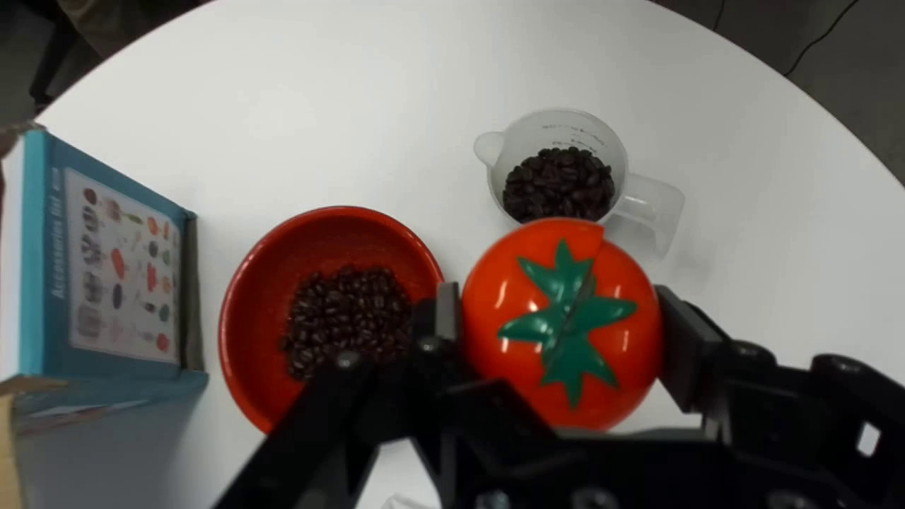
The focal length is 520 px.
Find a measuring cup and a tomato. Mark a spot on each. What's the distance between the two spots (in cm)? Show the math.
Measuring cup: pixel (648, 202), depth ~ 37.9 cm
Tomato: pixel (563, 334), depth ~ 13.0 cm
Difference across the image ~ 12.9 cm
Depth difference = 37.9 - 13.0 = 24.9 cm
Total distance = sqrt(difference across the image**2 + depth difference**2) = sqrt(12.9**2 + 24.9**2) = 28.0 cm
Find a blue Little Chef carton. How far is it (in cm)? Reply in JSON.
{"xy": [99, 271], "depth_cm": 32.3}
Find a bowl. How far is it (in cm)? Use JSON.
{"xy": [334, 237], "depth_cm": 38.9}
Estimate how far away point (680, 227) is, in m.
0.371
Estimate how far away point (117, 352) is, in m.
0.321
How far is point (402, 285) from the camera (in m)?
0.397
